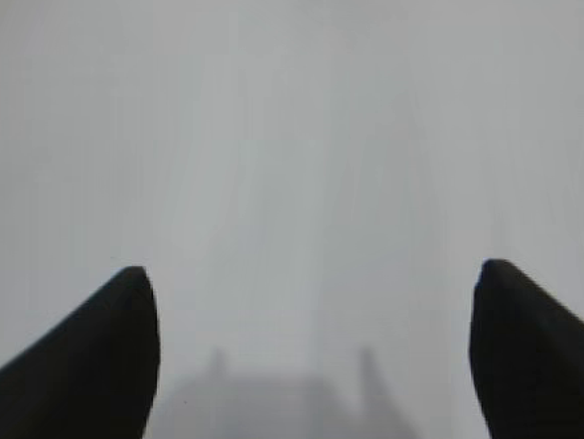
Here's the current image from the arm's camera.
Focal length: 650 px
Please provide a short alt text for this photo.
Two dark gripper fingers frame a blurry, empty, pale grey surface.

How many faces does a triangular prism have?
Five faces

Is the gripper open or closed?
The gripper is open, with its two fingers held well apart.

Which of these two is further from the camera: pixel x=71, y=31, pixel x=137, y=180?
pixel x=71, y=31

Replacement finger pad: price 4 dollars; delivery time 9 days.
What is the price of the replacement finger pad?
4 dollars

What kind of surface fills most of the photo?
A plain, pale grey surface

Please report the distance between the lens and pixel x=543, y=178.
342 millimetres

